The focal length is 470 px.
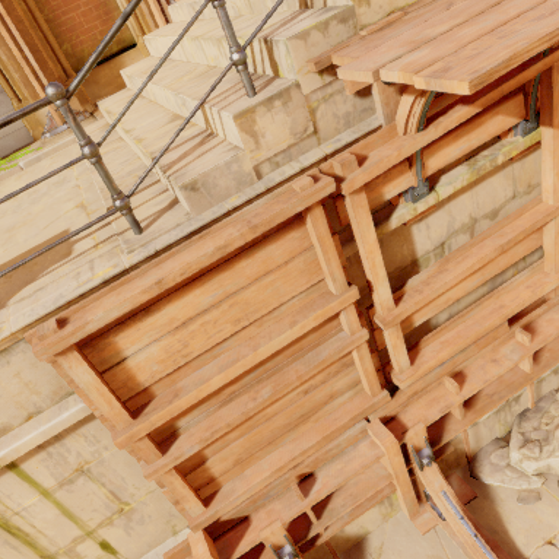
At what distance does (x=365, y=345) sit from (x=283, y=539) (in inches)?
68.0

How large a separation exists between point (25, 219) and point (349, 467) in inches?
148

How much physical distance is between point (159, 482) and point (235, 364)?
3.96ft

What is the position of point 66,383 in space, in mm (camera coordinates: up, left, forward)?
(-672, 1401, 2970)

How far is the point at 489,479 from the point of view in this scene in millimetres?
4681

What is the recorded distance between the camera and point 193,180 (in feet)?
9.15

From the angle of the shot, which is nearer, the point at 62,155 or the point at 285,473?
the point at 285,473

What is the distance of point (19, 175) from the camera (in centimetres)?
586

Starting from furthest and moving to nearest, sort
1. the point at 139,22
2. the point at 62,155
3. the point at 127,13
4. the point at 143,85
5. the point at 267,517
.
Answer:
the point at 139,22 → the point at 62,155 → the point at 267,517 → the point at 143,85 → the point at 127,13

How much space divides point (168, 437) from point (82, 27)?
6771mm

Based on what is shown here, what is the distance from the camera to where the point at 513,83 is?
3.17 m

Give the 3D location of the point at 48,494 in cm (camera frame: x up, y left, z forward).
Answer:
(-154, 167, 330)

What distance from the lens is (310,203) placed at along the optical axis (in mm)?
2843

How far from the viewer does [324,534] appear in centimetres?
424

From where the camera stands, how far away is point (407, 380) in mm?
4091

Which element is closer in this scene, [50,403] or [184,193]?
[184,193]

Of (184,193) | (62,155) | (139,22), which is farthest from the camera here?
(139,22)

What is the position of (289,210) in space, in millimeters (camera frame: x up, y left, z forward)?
(417, -48, 2799)

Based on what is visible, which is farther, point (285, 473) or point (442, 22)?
point (285, 473)

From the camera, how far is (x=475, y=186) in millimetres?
3848

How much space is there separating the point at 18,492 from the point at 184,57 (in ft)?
13.7

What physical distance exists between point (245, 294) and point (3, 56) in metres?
5.97

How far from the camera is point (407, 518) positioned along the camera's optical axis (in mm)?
4688
